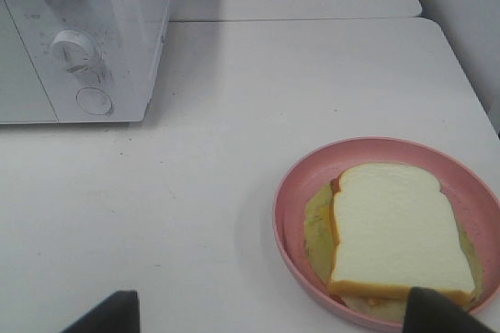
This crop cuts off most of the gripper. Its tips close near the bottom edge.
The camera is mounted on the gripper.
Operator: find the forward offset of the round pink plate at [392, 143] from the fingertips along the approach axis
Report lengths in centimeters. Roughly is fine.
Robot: Approximately 36 centimeters
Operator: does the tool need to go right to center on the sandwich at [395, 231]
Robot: Yes
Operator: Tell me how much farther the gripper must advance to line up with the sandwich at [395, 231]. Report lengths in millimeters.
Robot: Approximately 236 millimeters
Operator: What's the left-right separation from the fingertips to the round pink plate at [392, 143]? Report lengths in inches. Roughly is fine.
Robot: Right 5 inches
